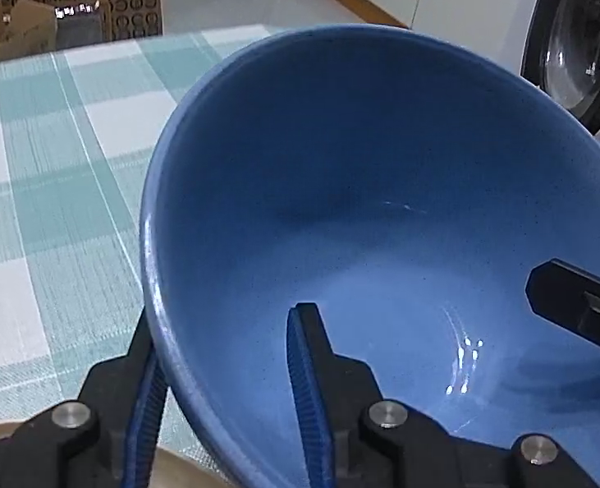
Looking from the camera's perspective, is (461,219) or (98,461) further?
(461,219)

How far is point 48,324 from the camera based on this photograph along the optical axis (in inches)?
9.87

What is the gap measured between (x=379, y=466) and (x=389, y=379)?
0.337 ft

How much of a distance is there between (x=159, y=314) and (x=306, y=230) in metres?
0.100

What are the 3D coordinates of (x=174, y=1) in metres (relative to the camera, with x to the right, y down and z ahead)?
(-0.431, -0.855, 1.594)

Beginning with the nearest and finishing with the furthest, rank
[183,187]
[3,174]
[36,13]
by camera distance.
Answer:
[183,187], [3,174], [36,13]

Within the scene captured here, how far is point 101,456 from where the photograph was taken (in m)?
0.070

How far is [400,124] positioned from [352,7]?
175.8 cm

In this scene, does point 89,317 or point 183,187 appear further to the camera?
point 89,317

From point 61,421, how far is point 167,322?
0.027 metres

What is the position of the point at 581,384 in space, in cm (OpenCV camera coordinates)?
(9.9, 5.1, 15.3)

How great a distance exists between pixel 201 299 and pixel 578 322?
0.378ft

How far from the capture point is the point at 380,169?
7.56 inches

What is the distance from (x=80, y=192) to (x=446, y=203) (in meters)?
0.244

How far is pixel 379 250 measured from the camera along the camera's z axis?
0.195 metres

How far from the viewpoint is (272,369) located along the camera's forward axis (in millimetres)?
153

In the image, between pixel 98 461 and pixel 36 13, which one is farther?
pixel 36 13

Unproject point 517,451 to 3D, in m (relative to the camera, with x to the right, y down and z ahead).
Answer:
(0.037, 0.035, 0.073)

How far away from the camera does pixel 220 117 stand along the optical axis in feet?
0.445

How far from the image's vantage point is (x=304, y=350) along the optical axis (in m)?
0.101

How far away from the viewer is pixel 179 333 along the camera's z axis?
9.0cm

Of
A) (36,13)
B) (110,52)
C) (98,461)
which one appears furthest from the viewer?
(36,13)

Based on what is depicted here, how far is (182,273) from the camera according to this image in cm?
11.5
